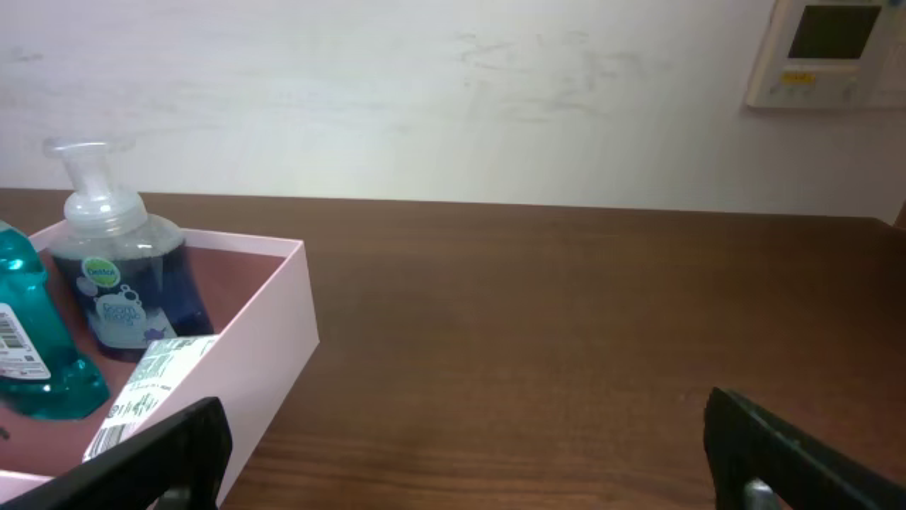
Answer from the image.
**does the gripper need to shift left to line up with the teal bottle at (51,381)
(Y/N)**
Y.

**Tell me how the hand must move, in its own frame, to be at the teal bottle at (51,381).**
Left 24.6 centimetres / down 11.7 centimetres / forward 14.9 centimetres.

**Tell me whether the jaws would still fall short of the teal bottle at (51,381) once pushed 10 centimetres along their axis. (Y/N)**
Y.

